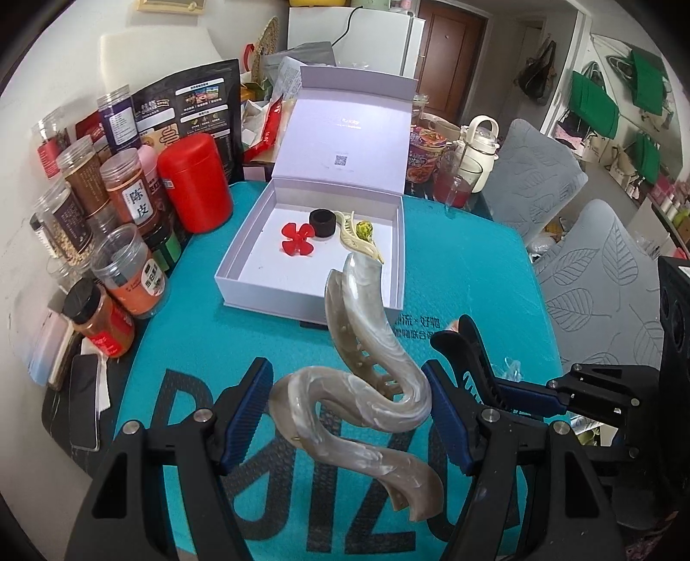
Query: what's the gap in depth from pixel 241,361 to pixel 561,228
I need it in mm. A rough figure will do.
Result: Approximately 1167 mm
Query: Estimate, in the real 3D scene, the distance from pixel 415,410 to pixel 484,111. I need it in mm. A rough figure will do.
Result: Approximately 3619 mm
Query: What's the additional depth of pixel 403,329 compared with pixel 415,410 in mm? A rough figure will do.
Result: Approximately 242 mm
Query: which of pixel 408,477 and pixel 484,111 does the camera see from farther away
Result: Pixel 484,111
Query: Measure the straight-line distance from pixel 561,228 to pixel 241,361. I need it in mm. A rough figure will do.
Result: Approximately 2189 mm
